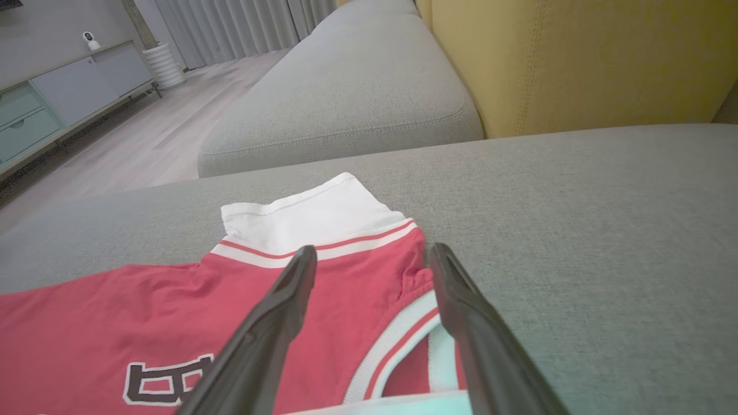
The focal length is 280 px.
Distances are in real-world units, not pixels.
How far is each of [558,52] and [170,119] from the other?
2403mm

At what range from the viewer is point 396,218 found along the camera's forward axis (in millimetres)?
210

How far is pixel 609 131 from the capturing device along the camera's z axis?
1.015 feet

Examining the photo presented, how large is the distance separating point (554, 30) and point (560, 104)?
9.2 centimetres

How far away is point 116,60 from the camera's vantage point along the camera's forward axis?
2173 mm

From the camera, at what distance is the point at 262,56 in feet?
10.202

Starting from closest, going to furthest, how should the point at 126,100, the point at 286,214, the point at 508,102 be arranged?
the point at 286,214 < the point at 508,102 < the point at 126,100

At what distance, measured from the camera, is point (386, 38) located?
826 mm

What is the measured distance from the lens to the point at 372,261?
18.4cm

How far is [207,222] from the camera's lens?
0.278m

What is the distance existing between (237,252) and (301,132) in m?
0.354

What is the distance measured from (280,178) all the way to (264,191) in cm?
2.7

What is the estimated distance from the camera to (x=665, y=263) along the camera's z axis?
0.162m

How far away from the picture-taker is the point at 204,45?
323.3 centimetres

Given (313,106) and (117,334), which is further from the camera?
(313,106)

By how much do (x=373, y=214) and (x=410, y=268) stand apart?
66 mm

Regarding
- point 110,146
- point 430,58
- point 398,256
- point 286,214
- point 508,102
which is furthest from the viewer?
point 110,146

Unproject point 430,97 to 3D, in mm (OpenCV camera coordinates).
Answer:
(107, -234, 499)

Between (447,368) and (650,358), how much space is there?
0.318 feet

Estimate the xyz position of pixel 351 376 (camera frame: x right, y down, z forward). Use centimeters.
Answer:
(-0.9, 7.1, 13.8)

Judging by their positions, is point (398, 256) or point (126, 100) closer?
point (398, 256)

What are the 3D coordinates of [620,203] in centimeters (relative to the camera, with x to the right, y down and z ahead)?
(18.5, -2.0, 20.4)

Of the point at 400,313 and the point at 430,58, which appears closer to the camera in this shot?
the point at 400,313
